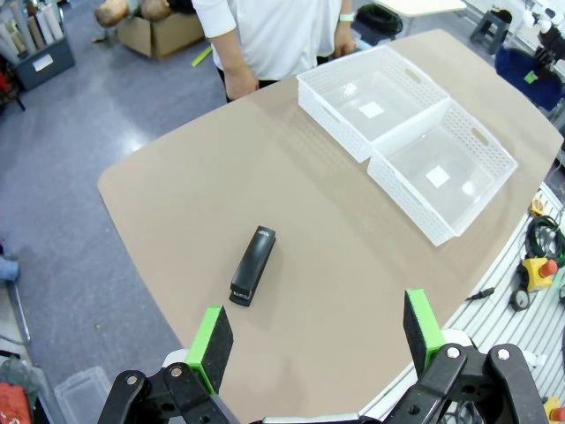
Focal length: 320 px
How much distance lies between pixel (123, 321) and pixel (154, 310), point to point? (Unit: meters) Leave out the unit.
0.164

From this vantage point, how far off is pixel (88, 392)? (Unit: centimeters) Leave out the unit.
107.8

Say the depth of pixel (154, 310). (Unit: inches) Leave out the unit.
51.4

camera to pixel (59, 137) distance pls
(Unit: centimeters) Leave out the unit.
172.1

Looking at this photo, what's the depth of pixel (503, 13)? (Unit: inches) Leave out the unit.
92.4

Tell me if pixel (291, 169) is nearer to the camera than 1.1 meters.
Yes

